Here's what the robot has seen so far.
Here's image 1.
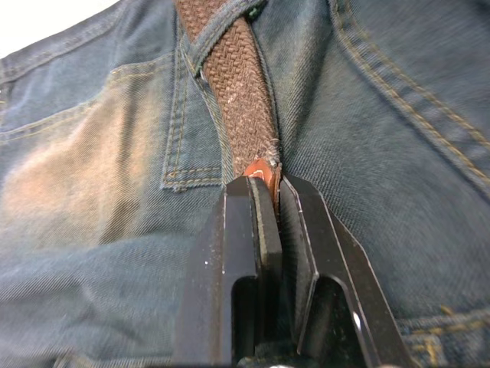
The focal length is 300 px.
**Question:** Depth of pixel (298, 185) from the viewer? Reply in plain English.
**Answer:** The camera sees pixel (298, 185) at a depth of 3.0 inches.

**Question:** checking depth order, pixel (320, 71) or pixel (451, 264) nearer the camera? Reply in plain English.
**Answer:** Of pixel (451, 264) and pixel (320, 71), the one nearer the lens is pixel (451, 264).

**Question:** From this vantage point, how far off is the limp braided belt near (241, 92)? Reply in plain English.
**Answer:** The distance from the camera to the limp braided belt near (241, 92) is 4.4 inches.

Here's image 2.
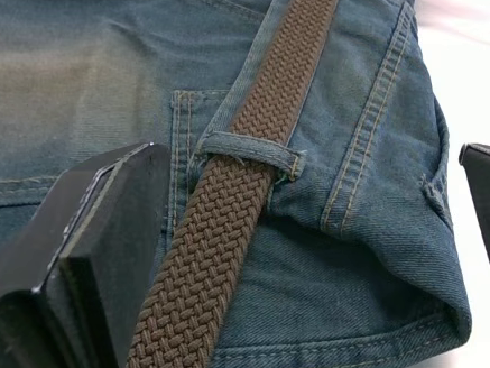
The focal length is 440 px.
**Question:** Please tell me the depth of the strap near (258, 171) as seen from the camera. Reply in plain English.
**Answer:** The strap near (258, 171) sits 6.8 inches from the camera.

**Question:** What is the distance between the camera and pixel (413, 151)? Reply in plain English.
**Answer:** The camera sees pixel (413, 151) at a depth of 7.5 inches.

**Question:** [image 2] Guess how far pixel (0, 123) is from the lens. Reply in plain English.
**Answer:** Pixel (0, 123) sits 8.1 inches from the camera.

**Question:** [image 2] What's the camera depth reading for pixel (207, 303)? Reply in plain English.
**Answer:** The scene depth at pixel (207, 303) is 5.8 inches.

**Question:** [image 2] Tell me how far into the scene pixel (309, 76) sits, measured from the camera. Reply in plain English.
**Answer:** The scene depth at pixel (309, 76) is 8.2 inches.

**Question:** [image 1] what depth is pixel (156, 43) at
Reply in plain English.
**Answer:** Relative to the camera, pixel (156, 43) sits at a depth of 6.4 inches.

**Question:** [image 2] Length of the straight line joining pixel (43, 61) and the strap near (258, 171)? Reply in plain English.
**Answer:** Measured in 3D, the distance from pixel (43, 61) to the strap near (258, 171) is 5.3 inches.

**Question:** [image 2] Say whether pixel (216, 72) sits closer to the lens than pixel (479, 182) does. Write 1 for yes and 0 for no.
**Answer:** 0

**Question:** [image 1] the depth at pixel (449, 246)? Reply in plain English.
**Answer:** The photo places pixel (449, 246) at a depth of 3.1 inches.

